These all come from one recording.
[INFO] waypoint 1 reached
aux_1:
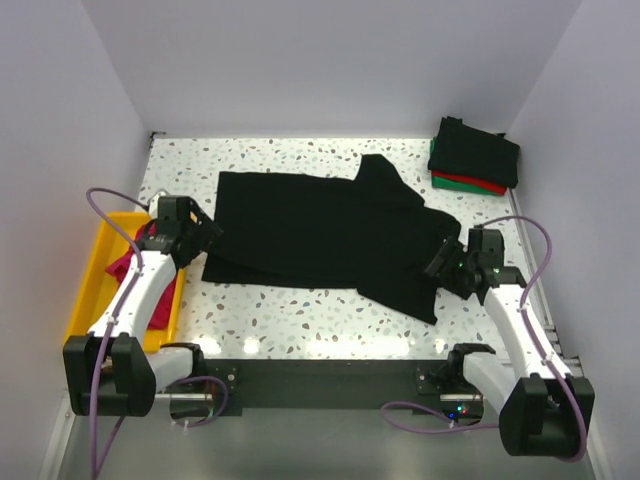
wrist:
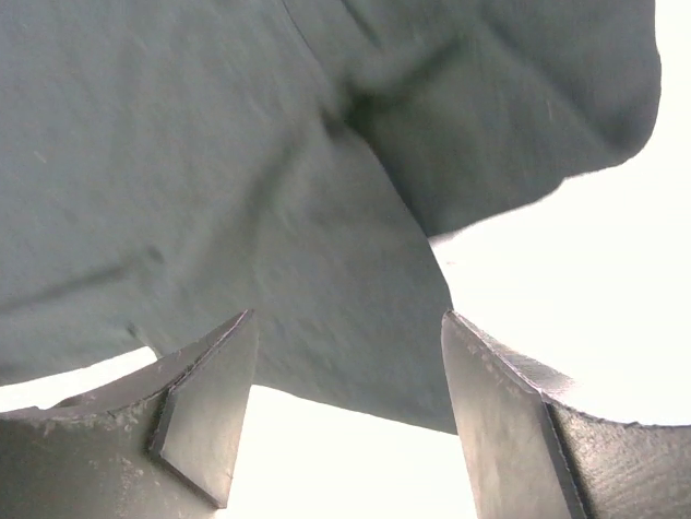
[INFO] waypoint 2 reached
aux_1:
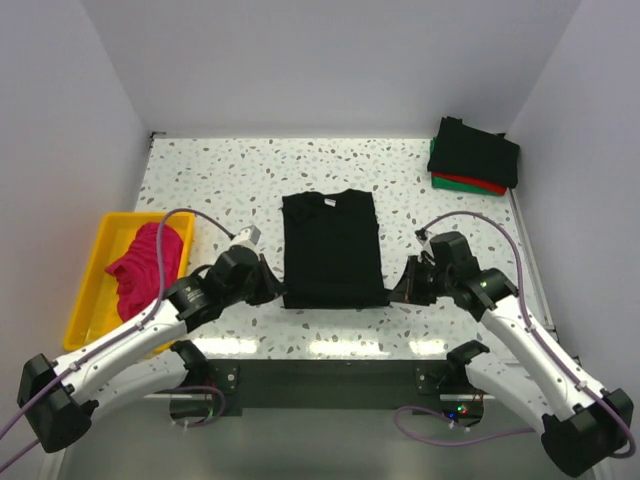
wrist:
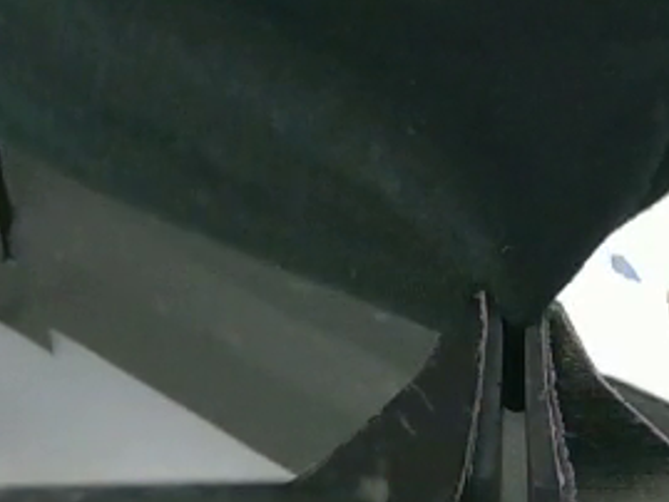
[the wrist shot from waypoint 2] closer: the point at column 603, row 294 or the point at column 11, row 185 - the point at column 603, row 294
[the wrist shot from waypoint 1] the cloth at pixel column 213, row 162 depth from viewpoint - 22 centimetres
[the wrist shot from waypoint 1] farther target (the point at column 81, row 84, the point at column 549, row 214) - the point at column 81, row 84
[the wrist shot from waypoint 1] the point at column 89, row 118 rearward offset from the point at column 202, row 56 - 4 centimetres
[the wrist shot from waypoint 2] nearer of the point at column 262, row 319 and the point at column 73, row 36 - the point at column 73, row 36
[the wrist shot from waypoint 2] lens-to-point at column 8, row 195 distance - 50 centimetres
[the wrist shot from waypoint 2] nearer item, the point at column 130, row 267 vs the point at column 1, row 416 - the point at column 130, row 267
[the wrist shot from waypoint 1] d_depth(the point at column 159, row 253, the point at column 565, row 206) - 10 centimetres
